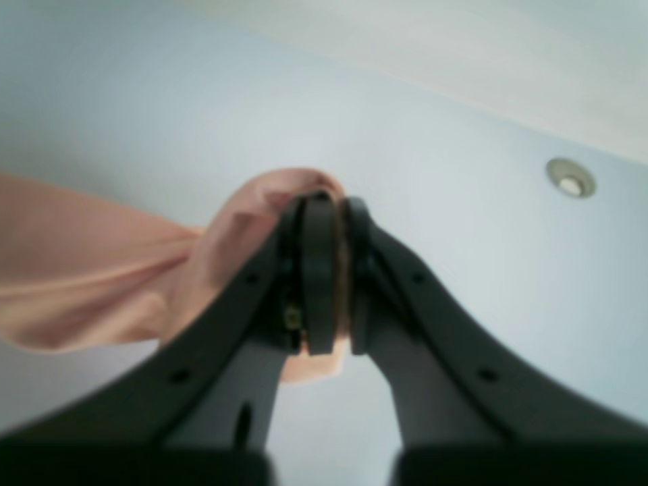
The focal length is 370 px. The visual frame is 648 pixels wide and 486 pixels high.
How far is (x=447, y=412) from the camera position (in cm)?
6.1

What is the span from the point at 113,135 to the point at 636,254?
1.965 feet

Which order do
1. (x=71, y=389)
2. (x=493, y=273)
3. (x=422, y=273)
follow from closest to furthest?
(x=422, y=273) < (x=71, y=389) < (x=493, y=273)

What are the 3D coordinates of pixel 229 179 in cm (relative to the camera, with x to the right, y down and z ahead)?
(-9.6, -6.5, 38.4)

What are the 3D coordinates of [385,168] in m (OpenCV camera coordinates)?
(0.071, -0.086, 0.425)

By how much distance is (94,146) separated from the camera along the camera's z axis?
1.247 ft

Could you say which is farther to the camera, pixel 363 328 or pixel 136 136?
pixel 136 136

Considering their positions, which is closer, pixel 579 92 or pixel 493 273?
pixel 493 273

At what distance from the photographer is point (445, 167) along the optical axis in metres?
0.44

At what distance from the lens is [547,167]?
46.8cm

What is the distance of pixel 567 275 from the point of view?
389 mm

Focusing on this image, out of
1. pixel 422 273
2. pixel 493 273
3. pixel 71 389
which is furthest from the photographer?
pixel 493 273

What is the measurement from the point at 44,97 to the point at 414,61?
464 millimetres

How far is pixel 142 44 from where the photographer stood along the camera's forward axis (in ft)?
1.52

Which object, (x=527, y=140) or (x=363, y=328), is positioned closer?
(x=363, y=328)

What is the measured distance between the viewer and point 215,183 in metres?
0.38

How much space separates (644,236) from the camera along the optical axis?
434 millimetres

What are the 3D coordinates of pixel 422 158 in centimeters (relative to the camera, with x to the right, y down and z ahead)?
(11.9, -10.2, 44.3)

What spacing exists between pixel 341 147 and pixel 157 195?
20.5cm

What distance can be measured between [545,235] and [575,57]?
28.3cm

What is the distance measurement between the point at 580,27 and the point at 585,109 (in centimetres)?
12.3

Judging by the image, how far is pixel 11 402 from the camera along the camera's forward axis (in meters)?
0.26
